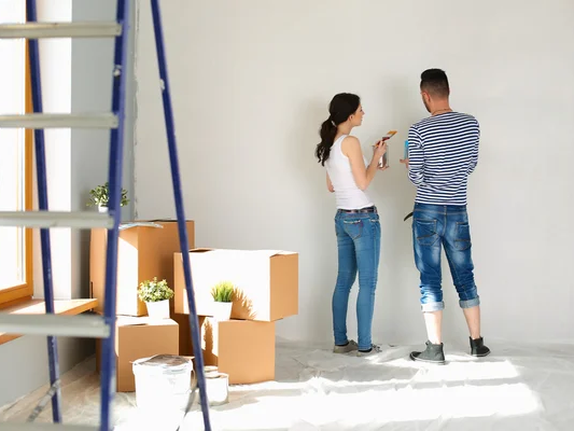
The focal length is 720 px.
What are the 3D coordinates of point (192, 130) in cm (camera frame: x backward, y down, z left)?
(-451, -53, 59)

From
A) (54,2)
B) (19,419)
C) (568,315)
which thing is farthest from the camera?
(568,315)

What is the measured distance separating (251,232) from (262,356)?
1205 millimetres

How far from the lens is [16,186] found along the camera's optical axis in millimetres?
3342

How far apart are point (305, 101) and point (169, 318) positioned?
168cm

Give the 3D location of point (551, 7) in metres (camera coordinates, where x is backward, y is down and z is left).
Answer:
(-4.33, -1.25, -1.58)

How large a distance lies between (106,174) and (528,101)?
99.7 inches

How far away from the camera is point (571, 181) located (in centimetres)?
436

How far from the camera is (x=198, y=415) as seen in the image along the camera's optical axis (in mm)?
2920

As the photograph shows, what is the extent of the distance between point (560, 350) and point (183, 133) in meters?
2.59

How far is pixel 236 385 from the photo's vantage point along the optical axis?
338cm

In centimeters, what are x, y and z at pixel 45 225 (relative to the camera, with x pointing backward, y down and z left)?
(-146, 2, 49)

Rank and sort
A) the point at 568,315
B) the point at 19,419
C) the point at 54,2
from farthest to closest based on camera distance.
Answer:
the point at 568,315
the point at 54,2
the point at 19,419

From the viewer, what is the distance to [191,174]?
4.51m

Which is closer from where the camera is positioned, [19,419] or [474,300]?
[19,419]

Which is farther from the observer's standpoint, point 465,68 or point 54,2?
point 465,68

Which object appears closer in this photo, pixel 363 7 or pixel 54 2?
pixel 54 2

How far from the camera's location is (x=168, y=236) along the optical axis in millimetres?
3749

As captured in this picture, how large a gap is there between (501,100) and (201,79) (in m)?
1.83

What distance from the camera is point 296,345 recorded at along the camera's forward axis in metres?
4.30

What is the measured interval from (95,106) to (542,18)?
2669mm

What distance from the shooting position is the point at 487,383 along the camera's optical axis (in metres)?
3.42

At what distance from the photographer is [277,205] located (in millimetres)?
4480
